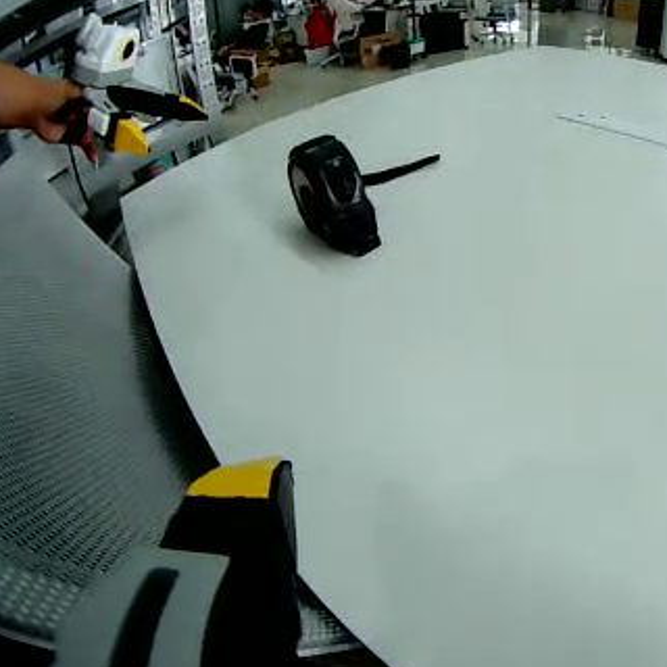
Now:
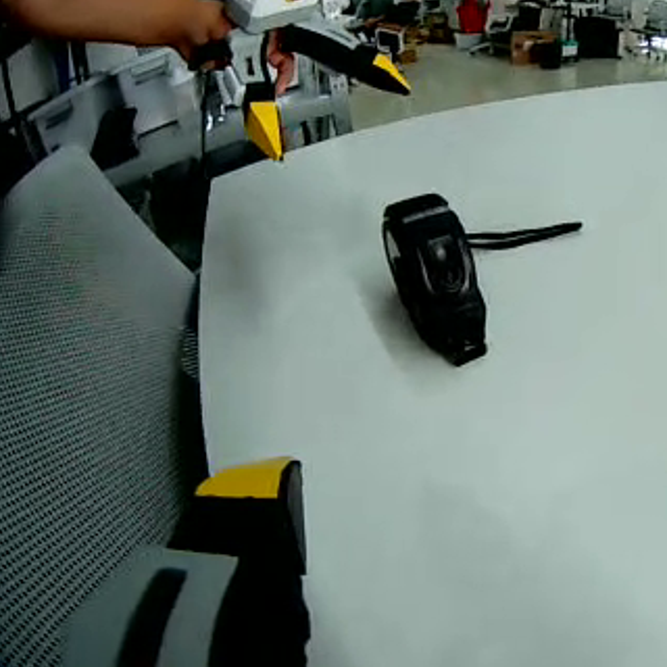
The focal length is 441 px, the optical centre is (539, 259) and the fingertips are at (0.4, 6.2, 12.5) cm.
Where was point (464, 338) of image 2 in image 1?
[363, 233]
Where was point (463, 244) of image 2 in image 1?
[352, 163]
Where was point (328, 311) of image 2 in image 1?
[248, 249]
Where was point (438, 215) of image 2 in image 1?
[331, 144]
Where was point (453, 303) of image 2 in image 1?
[350, 207]
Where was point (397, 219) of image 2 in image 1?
[301, 154]
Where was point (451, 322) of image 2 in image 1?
[351, 221]
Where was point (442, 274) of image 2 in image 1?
[340, 181]
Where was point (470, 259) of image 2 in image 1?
[357, 176]
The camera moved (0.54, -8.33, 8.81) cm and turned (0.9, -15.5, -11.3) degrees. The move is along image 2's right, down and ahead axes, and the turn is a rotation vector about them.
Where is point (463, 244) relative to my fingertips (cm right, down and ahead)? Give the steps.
In image 1: (352, 163)
Lens distortion: too large to triangulate
Depth ≈ 26.6 cm
Right of the camera = (x − centre x) × depth / focal length = (463 − 539) × 26.6 / 441 = -4.6 cm
Down from the camera = (y − centre y) × depth / focal length = (244 − 259) × 26.6 / 441 = -0.9 cm
Offset = (right, down, depth) − fingertips = (-4.6, -0.9, 26.6) − (0.4, 6.2, 12.5) = (-5.0, -7.1, 14.1) cm
Between the fingers? no
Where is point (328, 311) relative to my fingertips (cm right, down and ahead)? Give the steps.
In image 1: (248, 249)
Lens distortion: too large to triangulate
Depth ≈ 30.9 cm
Right of the camera ≈ -16.1 cm
Down from the camera ≈ 4.0 cm
Offset = (right, down, depth) − fingertips = (-16.1, 4.0, 30.9) − (0.4, 6.2, 12.5) = (-16.5, -2.2, 18.4) cm
Between the fingers? no
